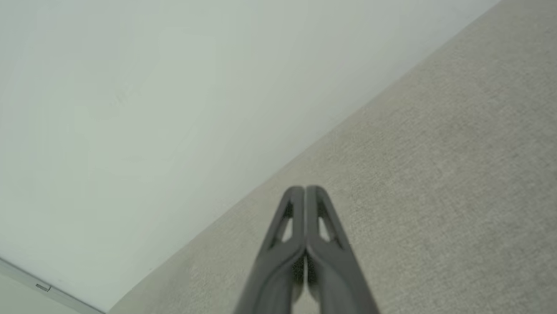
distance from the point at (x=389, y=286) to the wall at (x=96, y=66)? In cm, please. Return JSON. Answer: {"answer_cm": 66.3}
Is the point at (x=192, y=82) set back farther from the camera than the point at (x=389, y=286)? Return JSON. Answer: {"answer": true}
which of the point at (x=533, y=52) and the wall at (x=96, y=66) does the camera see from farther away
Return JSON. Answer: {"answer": "wall at (x=96, y=66)"}
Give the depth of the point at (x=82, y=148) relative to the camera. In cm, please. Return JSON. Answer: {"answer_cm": 77.0}
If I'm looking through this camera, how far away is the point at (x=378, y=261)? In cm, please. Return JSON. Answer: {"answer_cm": 23.8}
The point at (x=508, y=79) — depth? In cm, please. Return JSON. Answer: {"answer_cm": 27.3}
